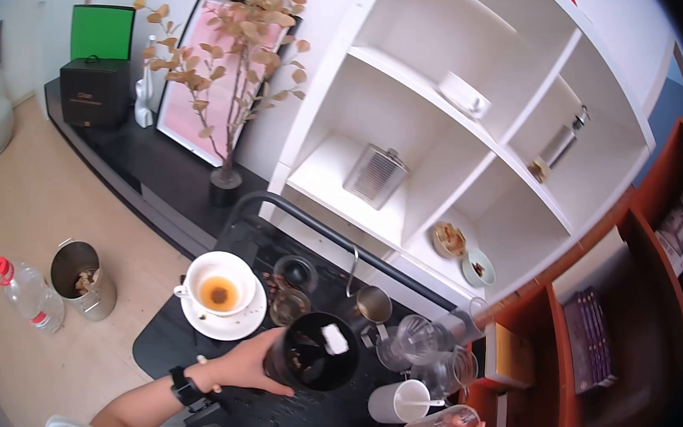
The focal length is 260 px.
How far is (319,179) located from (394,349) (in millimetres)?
524

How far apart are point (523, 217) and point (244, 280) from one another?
115.4 centimetres

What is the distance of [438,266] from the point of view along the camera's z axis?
700 millimetres

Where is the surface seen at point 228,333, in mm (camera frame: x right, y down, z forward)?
(-175, 191, 346)

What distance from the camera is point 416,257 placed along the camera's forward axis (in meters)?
0.688

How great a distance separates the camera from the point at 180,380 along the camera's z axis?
0.230 meters

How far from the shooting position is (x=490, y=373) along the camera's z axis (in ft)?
1.763

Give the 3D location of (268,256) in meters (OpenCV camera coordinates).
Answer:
(-0.147, 0.087, 0.498)

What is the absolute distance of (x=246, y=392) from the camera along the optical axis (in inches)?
12.36

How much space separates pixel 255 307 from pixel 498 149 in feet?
1.782

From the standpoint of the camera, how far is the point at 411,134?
39.29 inches

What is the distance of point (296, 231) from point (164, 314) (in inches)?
24.91

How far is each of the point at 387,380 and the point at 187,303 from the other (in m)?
0.389

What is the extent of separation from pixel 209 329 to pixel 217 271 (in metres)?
0.098

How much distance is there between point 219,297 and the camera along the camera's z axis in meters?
0.365

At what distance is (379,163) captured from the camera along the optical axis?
2.069 ft

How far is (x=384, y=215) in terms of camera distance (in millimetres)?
749

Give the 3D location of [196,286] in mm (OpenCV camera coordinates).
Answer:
(-220, 113, 337)
